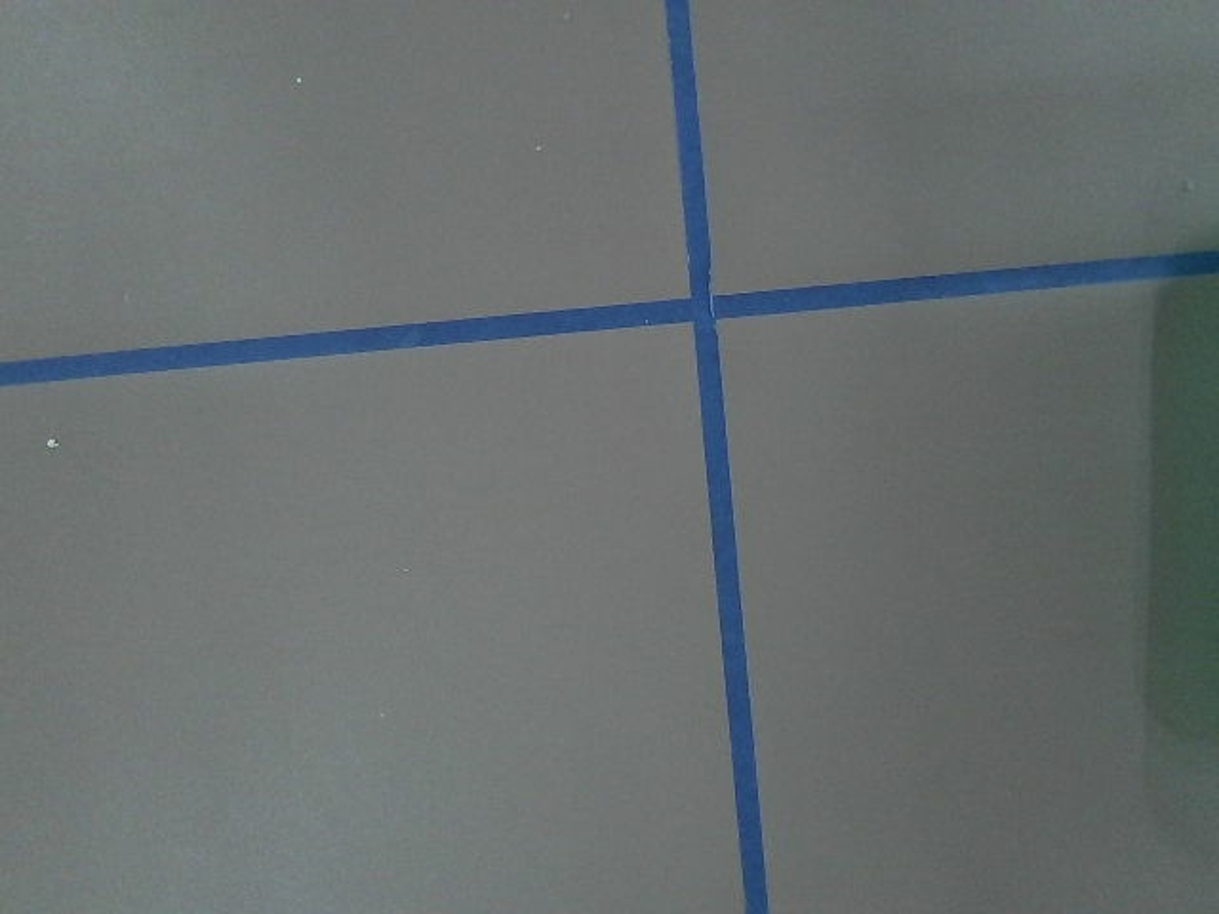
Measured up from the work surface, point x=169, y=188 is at 0.0 centimetres.
